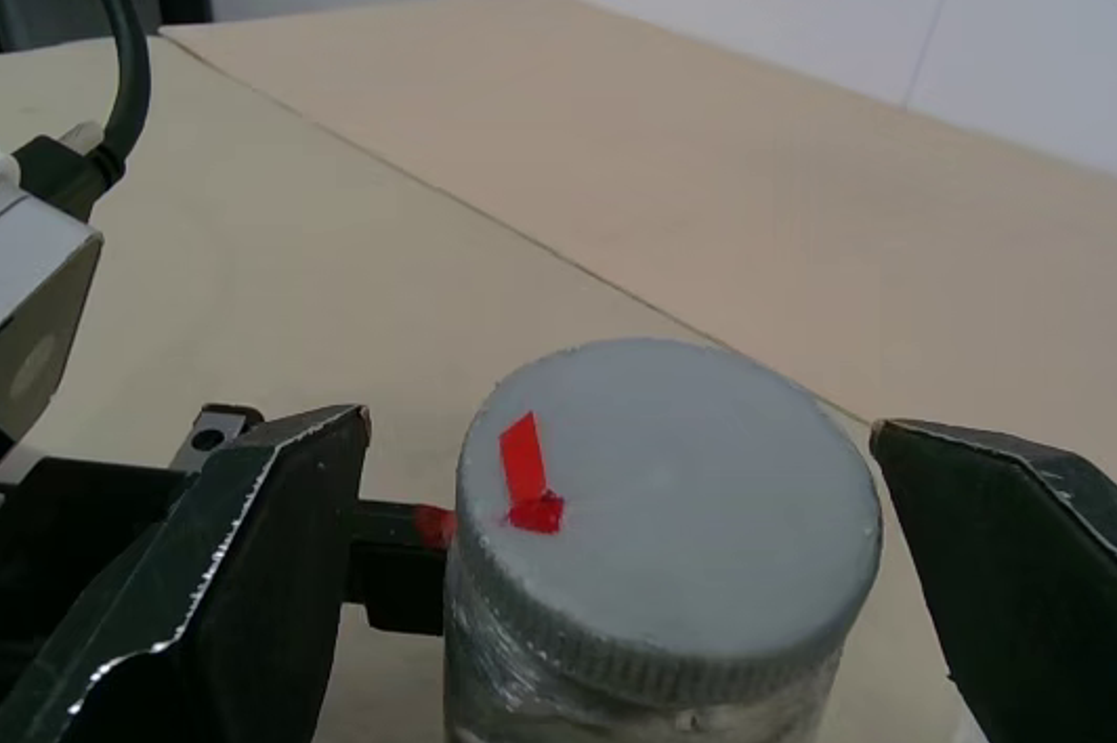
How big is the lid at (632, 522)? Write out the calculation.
Real size ≈ 4.7 cm
Endpoints: (458, 522), (878, 522)
Size in the image = 878 - 458 = 420 px
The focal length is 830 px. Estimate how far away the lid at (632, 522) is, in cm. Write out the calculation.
Depth = focal length * real size / size in the image = 830 * 4.7 / 420 = 9.3 cm
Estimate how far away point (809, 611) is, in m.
0.083
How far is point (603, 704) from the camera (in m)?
0.084
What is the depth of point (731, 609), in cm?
8.3
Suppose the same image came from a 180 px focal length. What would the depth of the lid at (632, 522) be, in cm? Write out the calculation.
Depth = focal length * real size / size in the image = 180 * 4.7 / 420 = 2.0 cm
